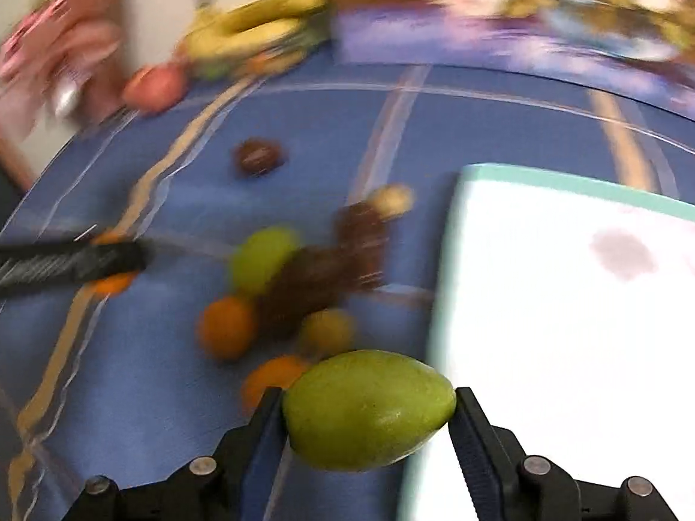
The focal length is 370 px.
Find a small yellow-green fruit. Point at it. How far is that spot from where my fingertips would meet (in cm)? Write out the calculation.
Where the fingertips would meet: at (368, 402), depth ~ 12.9 cm
Small yellow-green fruit: at (327, 331), depth ~ 18.9 cm
Forward = object depth - fingertip depth = 18.9 - 12.9 = 6.0 cm
Right of the fingertips ~ -2.0 cm
Down from the fingertips ~ -2.1 cm
Distance = sqrt(forward**2 + right**2 + down**2) = sqrt(6.0**2 + (-2.0)**2 + (-2.1)**2) = 6.7 cm
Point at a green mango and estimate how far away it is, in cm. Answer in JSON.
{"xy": [367, 408], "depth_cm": 9.7}
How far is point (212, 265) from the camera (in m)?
0.250
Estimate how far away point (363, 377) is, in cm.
10.2
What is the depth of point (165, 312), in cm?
23.6
